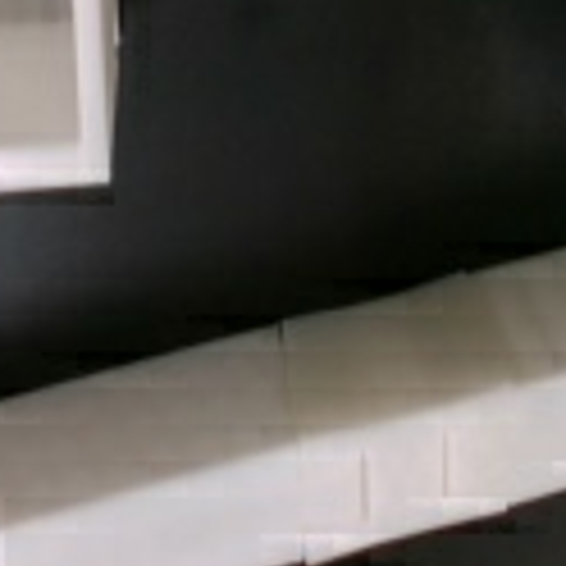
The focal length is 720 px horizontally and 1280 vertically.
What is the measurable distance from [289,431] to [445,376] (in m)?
0.039

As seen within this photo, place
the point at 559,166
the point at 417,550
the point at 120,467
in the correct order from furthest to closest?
the point at 417,550 → the point at 559,166 → the point at 120,467

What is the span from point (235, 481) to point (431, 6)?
80 millimetres

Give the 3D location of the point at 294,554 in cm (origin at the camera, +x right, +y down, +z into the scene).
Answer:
(0.3, 3.8, 18.1)

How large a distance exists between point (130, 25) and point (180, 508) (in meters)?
0.066

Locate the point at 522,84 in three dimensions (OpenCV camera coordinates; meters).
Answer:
(0.061, -0.029, 0.188)

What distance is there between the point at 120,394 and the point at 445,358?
0.270 ft

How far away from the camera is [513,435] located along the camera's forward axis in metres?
0.181

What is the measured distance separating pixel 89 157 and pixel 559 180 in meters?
0.129

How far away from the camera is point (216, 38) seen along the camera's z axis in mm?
171

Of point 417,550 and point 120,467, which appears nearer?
point 120,467

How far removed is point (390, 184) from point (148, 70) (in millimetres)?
65

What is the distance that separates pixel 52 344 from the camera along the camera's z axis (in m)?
0.189

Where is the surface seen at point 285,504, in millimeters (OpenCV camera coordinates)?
(0, 30, 176)

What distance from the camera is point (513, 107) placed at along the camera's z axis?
0.189 metres

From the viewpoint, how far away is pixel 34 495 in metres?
0.170

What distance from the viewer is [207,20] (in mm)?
169

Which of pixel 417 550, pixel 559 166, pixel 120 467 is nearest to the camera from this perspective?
pixel 120 467

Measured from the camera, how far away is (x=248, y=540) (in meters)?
0.177

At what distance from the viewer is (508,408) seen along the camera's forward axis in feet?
0.587

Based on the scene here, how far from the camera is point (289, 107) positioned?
179 millimetres

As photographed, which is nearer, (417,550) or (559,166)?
(559,166)
